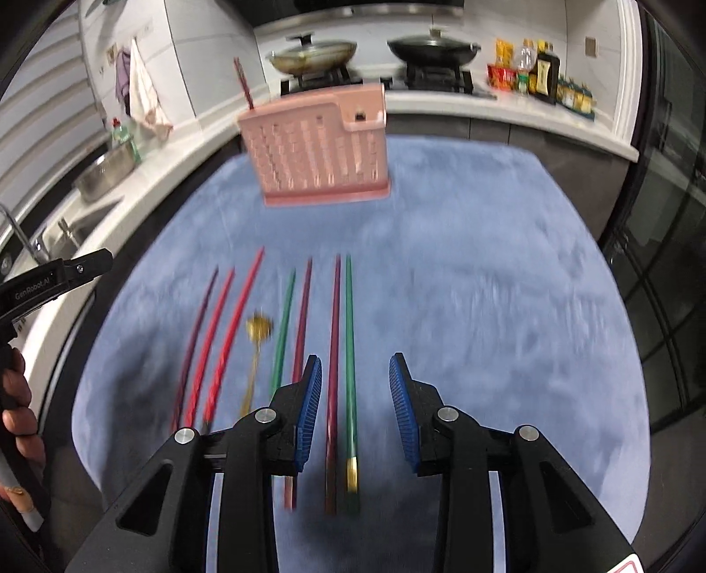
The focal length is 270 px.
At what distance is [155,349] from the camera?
24.7cm

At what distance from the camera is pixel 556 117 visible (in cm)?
50.4

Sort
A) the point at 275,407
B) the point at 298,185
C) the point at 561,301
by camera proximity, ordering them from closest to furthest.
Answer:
the point at 275,407, the point at 561,301, the point at 298,185

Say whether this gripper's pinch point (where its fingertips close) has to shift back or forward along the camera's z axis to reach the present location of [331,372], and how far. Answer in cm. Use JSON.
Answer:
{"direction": "forward", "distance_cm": 8.5}

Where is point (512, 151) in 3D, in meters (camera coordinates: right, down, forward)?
(0.317, -0.292, 0.429)

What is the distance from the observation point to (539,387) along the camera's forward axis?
177 mm

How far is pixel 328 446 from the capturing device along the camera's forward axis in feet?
0.584

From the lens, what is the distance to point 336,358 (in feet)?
0.725

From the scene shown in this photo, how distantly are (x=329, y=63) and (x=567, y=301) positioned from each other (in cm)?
94.9

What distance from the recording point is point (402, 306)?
0.244 m

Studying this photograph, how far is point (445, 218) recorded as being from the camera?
312 mm

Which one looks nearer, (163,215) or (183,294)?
(183,294)

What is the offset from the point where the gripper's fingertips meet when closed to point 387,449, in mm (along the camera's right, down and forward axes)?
(22, 72, 42)

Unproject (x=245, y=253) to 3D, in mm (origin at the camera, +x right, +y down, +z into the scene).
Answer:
(-137, -54, 320)

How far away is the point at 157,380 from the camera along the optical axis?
22.4cm

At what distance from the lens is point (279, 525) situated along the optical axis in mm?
140

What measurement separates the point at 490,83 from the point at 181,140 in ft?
3.903

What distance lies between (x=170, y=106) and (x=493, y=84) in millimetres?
1194

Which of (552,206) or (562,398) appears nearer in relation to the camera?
(562,398)

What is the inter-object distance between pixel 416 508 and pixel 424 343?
13.2 centimetres

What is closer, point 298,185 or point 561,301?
point 561,301

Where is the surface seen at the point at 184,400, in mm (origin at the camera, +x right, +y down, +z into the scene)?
(-162, 99, 209)

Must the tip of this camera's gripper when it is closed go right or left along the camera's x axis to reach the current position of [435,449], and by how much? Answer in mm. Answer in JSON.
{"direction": "right", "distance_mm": 22}

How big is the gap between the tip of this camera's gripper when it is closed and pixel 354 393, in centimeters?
8.2

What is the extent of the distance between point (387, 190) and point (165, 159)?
0.639m

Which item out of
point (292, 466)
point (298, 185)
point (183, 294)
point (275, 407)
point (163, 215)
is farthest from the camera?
point (163, 215)

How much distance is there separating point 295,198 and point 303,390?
12.91 inches
